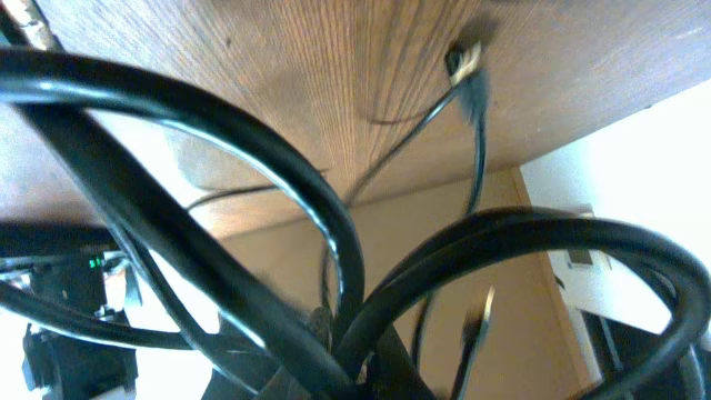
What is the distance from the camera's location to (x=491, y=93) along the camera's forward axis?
28.1 cm

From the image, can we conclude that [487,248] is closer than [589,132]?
Yes

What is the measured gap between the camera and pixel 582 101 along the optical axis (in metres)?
0.387

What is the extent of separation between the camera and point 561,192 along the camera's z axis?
2.680 feet

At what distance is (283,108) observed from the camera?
8.21 inches

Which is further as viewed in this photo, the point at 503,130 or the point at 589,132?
the point at 589,132

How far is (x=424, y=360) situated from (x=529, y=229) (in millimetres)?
900

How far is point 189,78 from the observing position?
15.3 cm

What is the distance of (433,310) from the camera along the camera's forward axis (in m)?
0.888

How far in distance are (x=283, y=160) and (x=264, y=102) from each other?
136mm

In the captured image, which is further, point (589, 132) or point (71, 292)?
point (589, 132)

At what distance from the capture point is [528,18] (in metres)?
0.177

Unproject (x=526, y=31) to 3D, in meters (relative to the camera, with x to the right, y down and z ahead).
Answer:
(0.090, -0.090, 0.191)

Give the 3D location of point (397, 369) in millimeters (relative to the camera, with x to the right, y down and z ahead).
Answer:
(7, 30, 64)

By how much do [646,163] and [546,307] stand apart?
1.561 ft

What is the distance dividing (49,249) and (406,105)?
360mm

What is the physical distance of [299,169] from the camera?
0.073 metres

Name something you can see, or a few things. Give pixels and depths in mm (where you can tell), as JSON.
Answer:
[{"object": "metal-tipped plug", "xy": [461, 59], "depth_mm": 198}, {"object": "cords", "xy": [278, 167]}]
